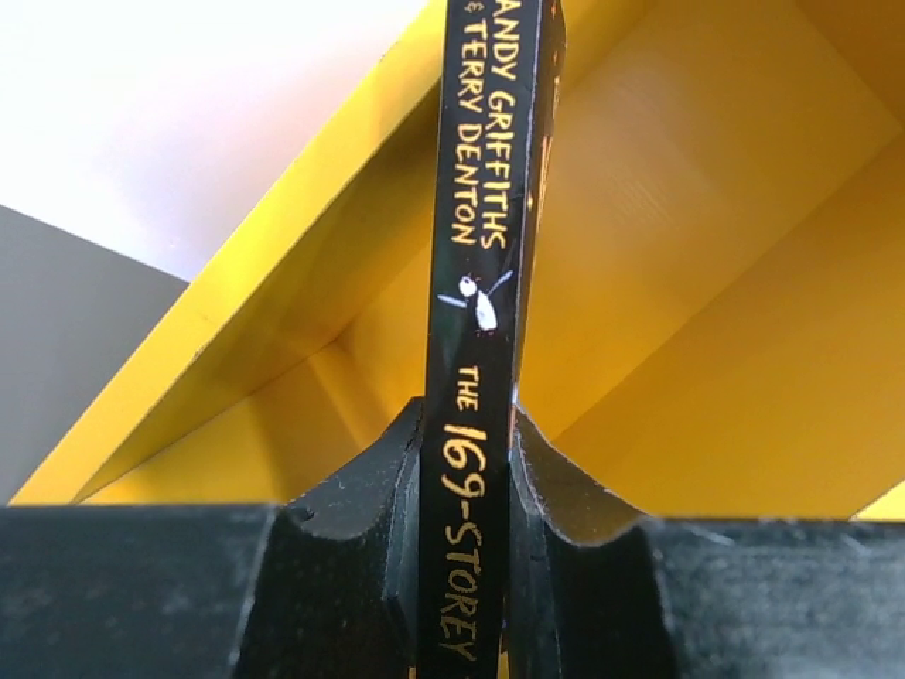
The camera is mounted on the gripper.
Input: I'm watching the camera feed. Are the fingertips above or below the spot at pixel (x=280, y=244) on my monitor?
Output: Below.
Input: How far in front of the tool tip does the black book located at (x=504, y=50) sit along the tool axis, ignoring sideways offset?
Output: About 1.2 cm.
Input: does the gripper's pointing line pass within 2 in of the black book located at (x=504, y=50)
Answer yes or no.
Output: No.
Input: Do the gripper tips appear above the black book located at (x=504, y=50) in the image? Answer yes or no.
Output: No.
